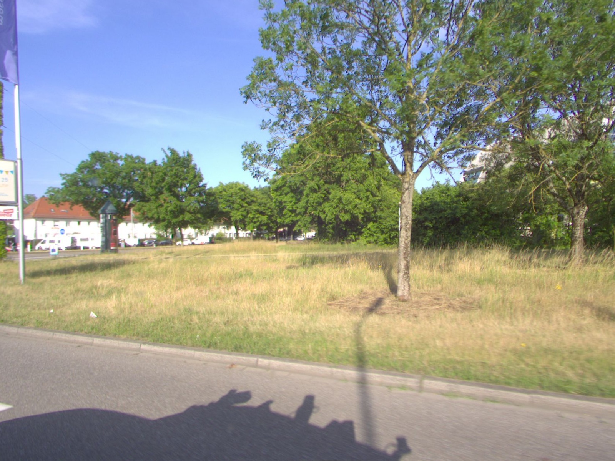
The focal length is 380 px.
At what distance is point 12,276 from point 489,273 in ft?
62.9

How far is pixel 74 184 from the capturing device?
2059 inches

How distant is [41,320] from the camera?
7.19 meters

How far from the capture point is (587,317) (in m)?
6.82

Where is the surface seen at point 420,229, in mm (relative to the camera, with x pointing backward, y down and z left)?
(-27369, -66, -8373)

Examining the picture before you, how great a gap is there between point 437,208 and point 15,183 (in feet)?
76.2

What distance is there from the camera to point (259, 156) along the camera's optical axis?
36.1 feet

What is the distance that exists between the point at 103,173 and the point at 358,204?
1607 inches

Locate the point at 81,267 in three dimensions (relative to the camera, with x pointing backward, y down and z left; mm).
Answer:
(-20916, 1924, 12073)

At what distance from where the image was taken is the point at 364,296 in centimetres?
1026

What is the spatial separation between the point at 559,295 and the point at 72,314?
1053cm

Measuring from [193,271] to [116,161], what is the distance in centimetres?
5052

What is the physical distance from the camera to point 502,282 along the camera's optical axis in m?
10.5

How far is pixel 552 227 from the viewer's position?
77.7 ft

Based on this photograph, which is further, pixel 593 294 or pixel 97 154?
pixel 97 154

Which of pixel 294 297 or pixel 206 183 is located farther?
pixel 206 183

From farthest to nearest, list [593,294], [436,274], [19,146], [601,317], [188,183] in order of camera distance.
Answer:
[188,183] → [19,146] → [436,274] → [593,294] → [601,317]

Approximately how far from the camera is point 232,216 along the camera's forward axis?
55.5 m

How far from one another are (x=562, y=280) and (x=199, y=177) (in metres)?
41.2

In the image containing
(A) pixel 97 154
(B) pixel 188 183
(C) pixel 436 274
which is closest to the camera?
(C) pixel 436 274

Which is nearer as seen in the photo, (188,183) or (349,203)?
(349,203)

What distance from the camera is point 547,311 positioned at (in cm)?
725

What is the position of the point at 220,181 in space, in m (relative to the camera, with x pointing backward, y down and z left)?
(-55.69, -6.81, 12.57)
